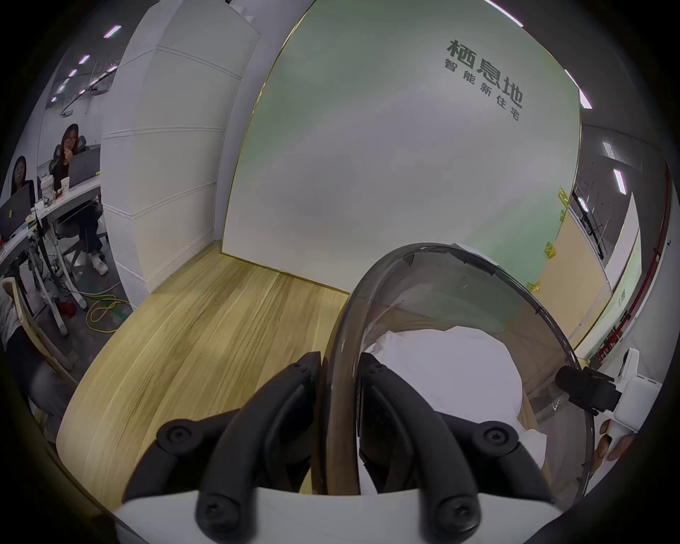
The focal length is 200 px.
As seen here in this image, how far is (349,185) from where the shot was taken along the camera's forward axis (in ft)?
1.526

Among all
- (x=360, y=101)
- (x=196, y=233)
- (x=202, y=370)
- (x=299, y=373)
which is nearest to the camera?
(x=299, y=373)

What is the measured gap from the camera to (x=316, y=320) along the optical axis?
0.471 meters

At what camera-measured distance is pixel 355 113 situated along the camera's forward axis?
1.259ft

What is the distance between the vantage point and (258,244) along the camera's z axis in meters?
0.531

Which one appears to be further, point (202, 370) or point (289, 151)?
point (289, 151)

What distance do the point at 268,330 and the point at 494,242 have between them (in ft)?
2.278

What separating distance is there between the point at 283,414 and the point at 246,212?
0.535 meters

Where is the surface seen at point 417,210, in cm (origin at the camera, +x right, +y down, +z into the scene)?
(20.3, -16.3, 49.0)

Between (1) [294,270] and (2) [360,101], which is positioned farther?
(1) [294,270]

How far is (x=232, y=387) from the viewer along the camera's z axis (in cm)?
26.9

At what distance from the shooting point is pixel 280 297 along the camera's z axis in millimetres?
491

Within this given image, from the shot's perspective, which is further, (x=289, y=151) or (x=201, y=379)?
(x=289, y=151)

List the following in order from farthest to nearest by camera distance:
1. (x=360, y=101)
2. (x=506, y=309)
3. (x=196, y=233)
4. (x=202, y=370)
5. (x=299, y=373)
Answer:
1. (x=196, y=233)
2. (x=360, y=101)
3. (x=202, y=370)
4. (x=506, y=309)
5. (x=299, y=373)

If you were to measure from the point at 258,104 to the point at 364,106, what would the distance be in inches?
10.45

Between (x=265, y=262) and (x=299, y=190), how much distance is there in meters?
0.226

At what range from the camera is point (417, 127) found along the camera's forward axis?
0.393 meters

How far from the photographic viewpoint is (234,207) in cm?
48.3

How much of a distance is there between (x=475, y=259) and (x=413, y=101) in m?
0.435

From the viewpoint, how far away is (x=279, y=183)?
18.15 inches

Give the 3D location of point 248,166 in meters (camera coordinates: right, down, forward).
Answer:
(-0.234, -0.271, 0.437)

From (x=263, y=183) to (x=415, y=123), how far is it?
416 mm

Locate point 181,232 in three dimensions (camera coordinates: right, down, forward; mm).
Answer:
(-397, -101, 395)
